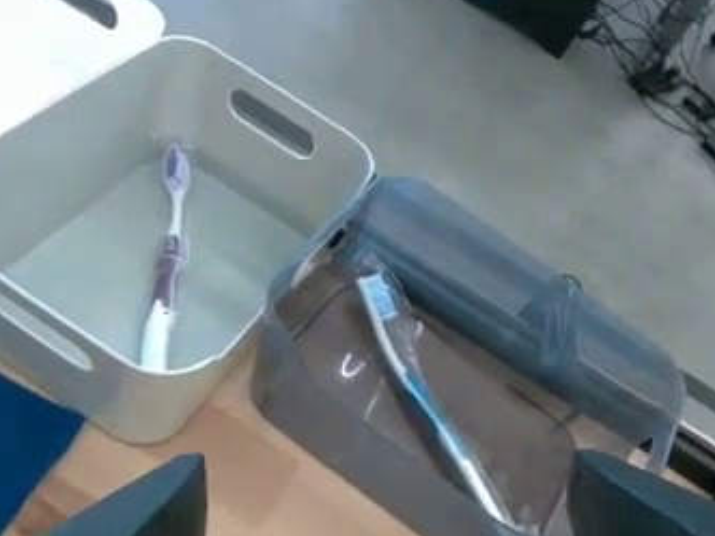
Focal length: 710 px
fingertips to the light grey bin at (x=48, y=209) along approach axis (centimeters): 27.8
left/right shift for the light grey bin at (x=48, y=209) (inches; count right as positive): -6.5
